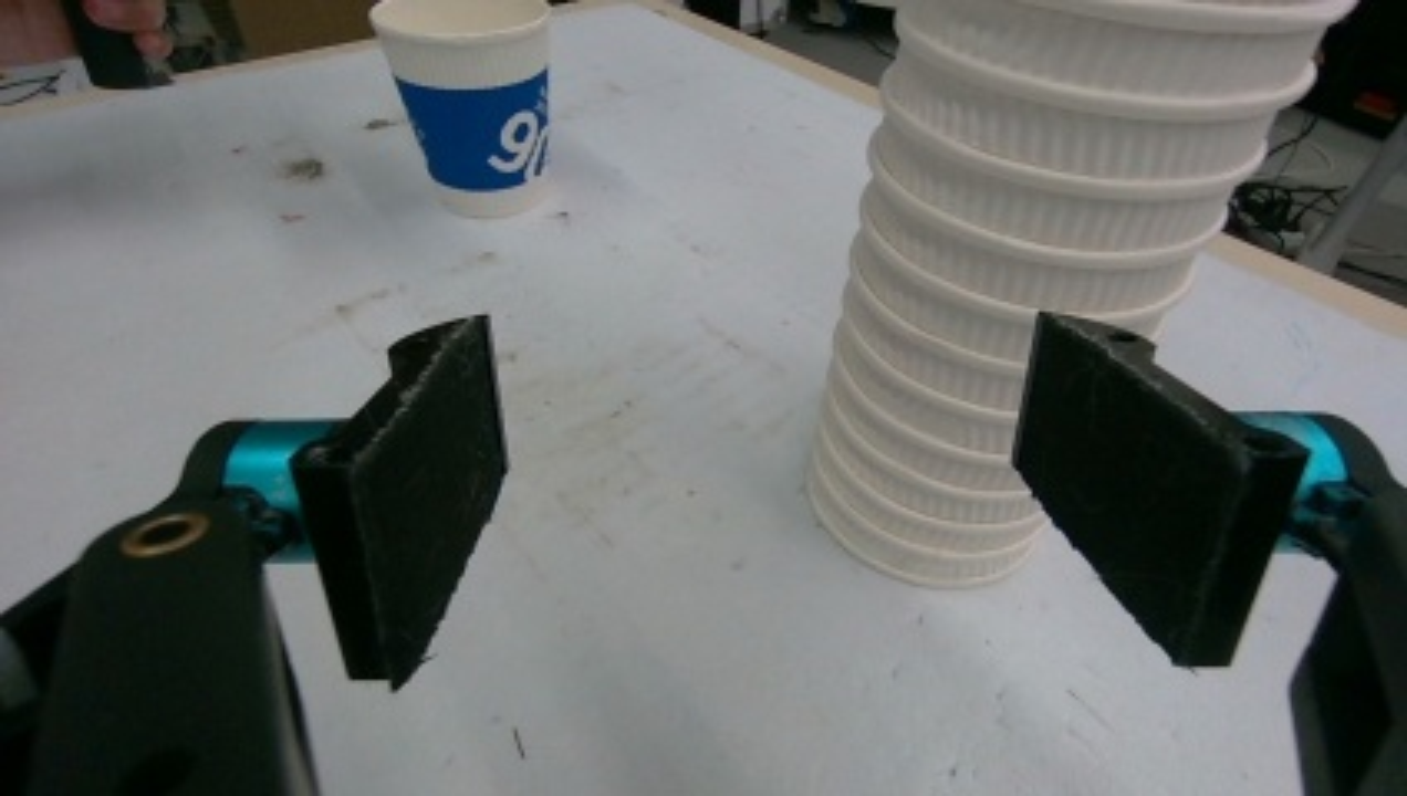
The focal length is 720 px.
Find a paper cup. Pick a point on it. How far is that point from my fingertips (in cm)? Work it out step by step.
Where the fingertips would meet: at (759, 439), depth ≈ 11.2 cm
Paper cup: at (466, 44), depth ≈ 30.3 cm
Ahead = object depth − fingertip depth = 30.3 − 11.2 = 19.1 cm
Right of the fingertips ≈ -10.9 cm
Down from the fingertips ≈ -15.5 cm
Total distance = √(ahead² + right² + down²) = √(19.1² + (-10.9)² + (-15.5)²) = 26.9 cm
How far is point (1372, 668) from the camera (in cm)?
6.1
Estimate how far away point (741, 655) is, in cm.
20.2
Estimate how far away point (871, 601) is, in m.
0.22
